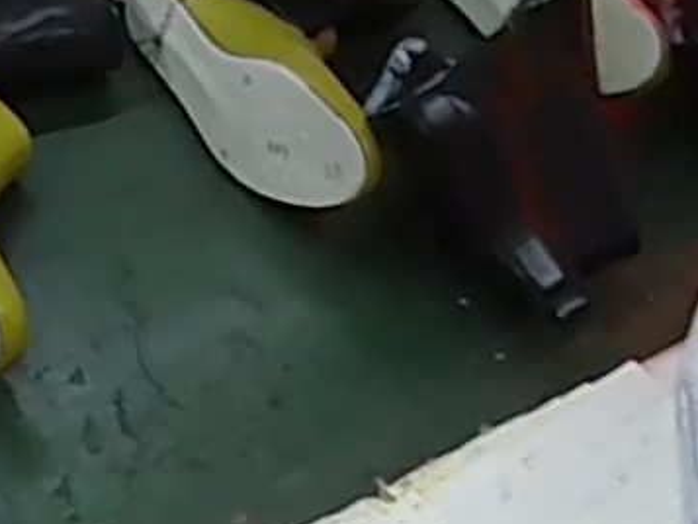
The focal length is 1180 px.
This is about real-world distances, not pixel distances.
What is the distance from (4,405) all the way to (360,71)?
349mm

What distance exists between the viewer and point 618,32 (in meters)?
0.785

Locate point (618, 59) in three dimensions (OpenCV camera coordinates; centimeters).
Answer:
(17.0, -12.8, 77.8)

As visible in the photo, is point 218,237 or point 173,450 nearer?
point 173,450

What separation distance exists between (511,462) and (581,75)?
0.273 m

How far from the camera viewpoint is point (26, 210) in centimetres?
70.6

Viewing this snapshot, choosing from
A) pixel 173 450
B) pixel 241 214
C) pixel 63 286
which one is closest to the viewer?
pixel 173 450

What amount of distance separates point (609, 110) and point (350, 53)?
173 mm

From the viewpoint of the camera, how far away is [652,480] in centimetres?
58.4

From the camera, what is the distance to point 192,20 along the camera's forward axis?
76.3 centimetres

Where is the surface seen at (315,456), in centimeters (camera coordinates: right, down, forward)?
(-1.7, 10.1, 60.7)

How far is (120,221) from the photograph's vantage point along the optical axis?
70.1 centimetres

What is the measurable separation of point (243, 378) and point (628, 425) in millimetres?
197

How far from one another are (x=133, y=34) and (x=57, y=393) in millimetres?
309

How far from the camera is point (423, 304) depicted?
68.8cm

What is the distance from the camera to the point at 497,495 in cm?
56.4

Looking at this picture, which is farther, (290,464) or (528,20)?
(528,20)

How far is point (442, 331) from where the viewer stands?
68.3 cm

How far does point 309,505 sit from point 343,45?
34.5 cm

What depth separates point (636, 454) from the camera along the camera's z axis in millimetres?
593

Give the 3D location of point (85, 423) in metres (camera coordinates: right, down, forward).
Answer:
(-0.135, 0.083, 0.592)

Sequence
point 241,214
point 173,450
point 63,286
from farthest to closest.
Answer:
point 241,214 > point 63,286 > point 173,450

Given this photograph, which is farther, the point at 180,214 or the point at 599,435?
the point at 180,214
